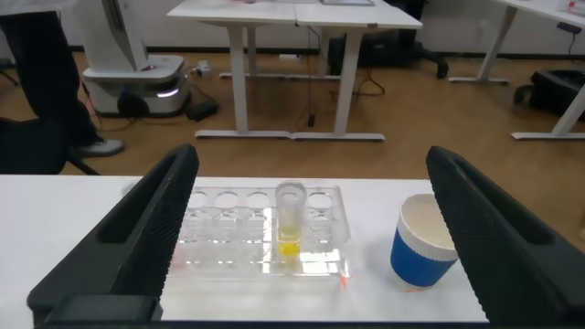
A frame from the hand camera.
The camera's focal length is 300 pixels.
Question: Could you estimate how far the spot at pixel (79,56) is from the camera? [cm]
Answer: I'd estimate 292 centimetres.

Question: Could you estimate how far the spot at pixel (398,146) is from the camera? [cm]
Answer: I'd estimate 183 centimetres.

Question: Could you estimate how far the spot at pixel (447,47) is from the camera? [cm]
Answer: I'd estimate 311 centimetres.

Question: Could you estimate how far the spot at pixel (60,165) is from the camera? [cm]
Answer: I'd estimate 97 centimetres.

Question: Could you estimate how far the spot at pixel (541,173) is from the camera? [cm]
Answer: I'd estimate 167 centimetres.

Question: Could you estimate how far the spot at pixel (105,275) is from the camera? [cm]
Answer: I'd estimate 7 centimetres.

